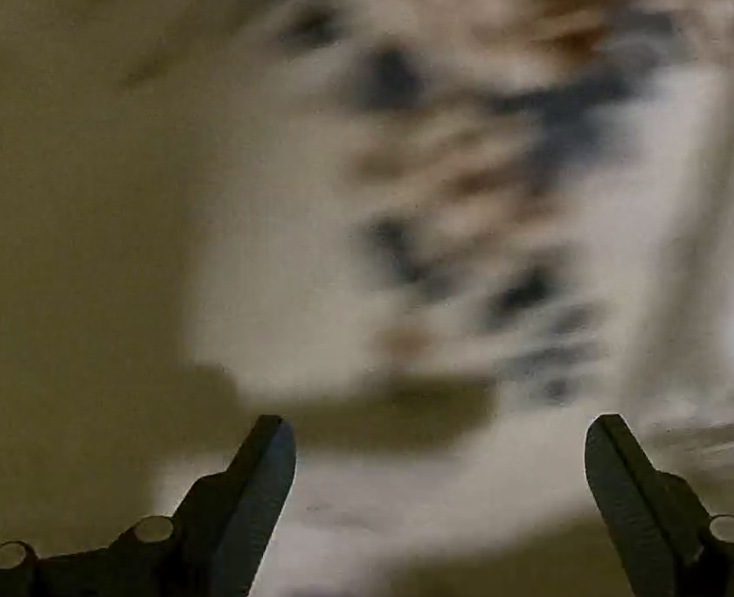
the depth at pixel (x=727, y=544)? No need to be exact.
It's roughly 6 cm from the lens.

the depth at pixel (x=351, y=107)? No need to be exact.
It's roughly 15 cm from the lens.

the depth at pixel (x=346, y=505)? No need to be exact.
It's roughly 17 cm from the lens.

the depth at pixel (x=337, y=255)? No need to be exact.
It's roughly 15 cm from the lens.

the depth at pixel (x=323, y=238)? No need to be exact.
It's roughly 15 cm from the lens.

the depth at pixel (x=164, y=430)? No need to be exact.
It's roughly 16 cm from the lens.

